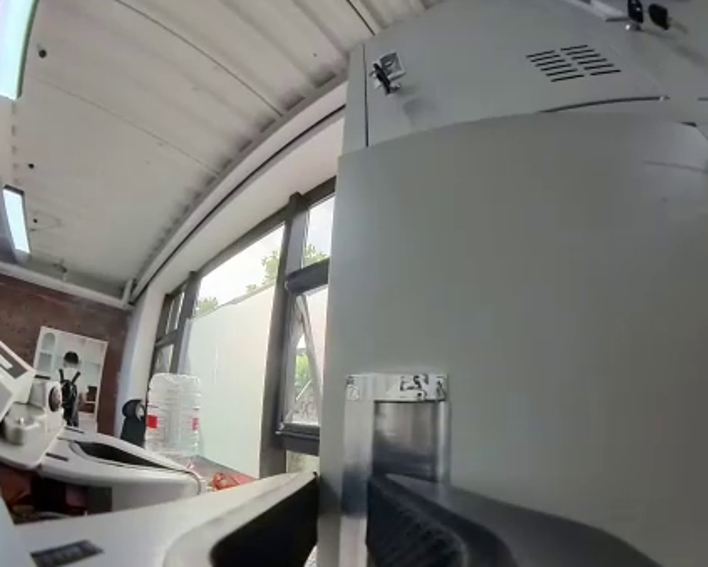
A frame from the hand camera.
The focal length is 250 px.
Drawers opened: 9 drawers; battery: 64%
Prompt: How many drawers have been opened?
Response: 9 drawers have been opened.

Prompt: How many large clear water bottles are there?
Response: One

Prompt: Distance of the point at (461, 245) from the lens?
Response: 12.2 cm

Prompt: Distance of the spot seen at (397, 412) from the lens?
Response: 9.6 cm

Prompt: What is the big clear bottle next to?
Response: The windows

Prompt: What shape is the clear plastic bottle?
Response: The clear bottle is roughly cylindrical with ridged sides.

